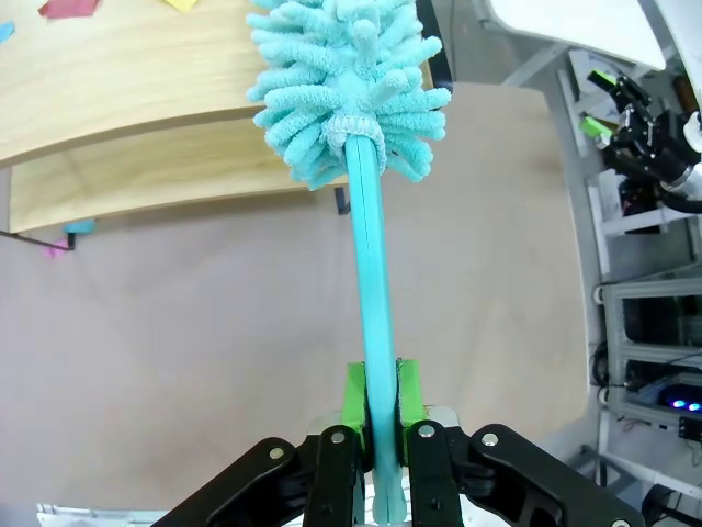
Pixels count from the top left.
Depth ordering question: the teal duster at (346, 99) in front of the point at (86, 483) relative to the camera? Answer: Yes
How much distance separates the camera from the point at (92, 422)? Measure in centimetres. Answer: 46.0 centimetres
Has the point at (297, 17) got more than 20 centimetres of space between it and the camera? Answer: No
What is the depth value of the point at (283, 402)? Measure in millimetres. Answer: 524 millimetres
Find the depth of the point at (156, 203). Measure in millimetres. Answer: 344 millimetres
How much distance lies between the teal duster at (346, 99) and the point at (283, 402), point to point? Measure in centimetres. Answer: 46.7 centimetres
